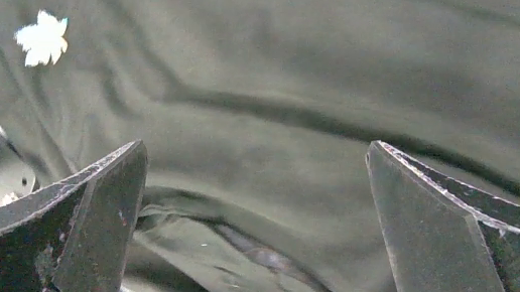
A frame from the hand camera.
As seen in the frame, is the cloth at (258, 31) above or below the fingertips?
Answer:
Above.
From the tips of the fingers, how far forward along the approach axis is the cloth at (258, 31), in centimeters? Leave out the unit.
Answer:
10.1
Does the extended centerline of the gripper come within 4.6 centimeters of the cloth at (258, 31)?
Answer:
Yes.
